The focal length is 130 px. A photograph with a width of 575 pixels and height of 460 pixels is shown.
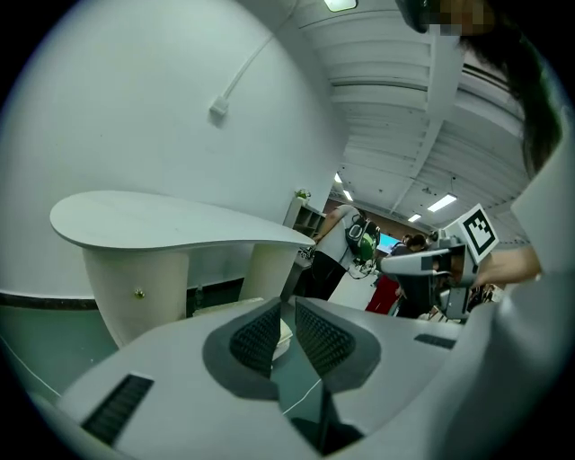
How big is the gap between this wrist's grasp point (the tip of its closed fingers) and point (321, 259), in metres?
1.242

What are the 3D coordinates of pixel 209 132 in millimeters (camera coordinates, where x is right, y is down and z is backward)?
(-448, -560, -620)

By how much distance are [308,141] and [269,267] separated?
4.304 ft

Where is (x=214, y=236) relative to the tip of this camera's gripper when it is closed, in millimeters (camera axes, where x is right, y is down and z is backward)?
(-216, -33, -247)

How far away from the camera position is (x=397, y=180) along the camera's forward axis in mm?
2513

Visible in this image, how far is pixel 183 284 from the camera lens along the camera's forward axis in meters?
0.425

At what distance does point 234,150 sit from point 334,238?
110.0cm

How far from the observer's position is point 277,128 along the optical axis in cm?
95.0

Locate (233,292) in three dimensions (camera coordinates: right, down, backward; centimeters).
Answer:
(-49.1, 56.8, -111.0)

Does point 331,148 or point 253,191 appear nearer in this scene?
point 253,191

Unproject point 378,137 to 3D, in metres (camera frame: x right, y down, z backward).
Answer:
(1.479, -1.509, -1.710)

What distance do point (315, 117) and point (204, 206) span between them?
1.440 m

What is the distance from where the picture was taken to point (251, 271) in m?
0.822

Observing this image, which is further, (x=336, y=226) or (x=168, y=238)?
(x=336, y=226)

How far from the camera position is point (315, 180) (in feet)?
5.483

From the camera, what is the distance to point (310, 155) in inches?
55.31

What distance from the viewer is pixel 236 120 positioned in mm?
700

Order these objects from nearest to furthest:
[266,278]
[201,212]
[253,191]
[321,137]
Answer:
[201,212] < [266,278] < [253,191] < [321,137]

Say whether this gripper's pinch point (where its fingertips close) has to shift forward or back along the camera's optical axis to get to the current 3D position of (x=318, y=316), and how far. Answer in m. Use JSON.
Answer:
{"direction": "back", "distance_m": 0.033}

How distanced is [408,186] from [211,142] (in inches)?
140.43

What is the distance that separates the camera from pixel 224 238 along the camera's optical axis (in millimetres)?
373

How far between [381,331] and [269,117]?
1.224 metres

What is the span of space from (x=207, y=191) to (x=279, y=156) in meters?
0.680

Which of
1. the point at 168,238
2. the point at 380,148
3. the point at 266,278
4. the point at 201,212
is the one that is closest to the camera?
the point at 168,238

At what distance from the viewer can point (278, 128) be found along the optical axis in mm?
952

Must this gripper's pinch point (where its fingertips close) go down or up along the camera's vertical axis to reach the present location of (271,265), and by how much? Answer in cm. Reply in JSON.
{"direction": "down", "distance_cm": 15.7}

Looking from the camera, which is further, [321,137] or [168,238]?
[321,137]
